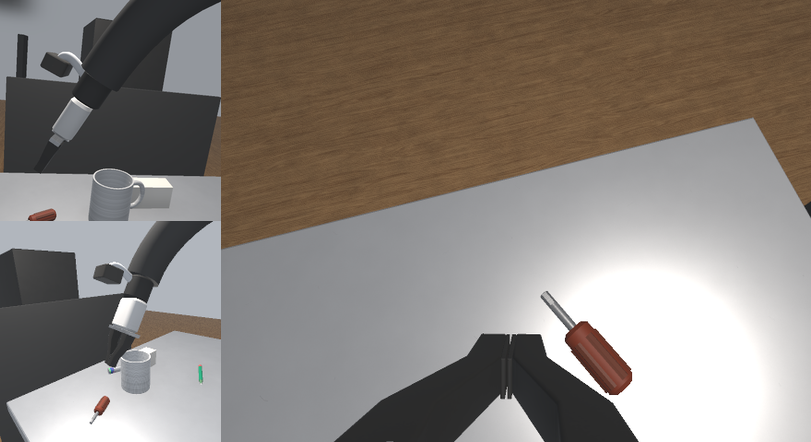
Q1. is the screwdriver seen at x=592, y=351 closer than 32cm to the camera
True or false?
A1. True.

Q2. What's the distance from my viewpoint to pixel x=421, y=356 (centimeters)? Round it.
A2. 28

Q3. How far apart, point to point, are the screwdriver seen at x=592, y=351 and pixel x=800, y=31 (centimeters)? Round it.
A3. 165

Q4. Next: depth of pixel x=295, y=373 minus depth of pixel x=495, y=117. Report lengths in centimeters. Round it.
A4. -101

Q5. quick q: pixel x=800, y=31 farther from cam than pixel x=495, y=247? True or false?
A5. True.

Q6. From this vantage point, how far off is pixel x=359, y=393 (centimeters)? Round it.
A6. 27

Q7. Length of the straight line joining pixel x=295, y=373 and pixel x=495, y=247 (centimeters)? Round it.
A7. 16

